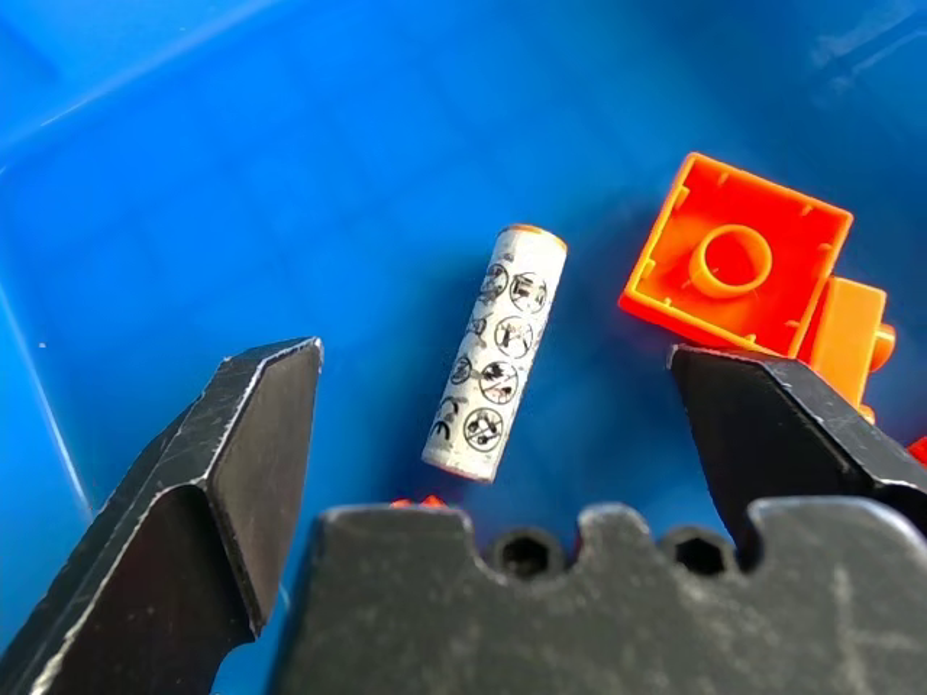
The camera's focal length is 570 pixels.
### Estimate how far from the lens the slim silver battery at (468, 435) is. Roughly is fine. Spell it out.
Ten centimetres.

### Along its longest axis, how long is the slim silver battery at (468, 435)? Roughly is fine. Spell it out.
Five centimetres.

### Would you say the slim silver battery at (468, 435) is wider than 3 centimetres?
No.

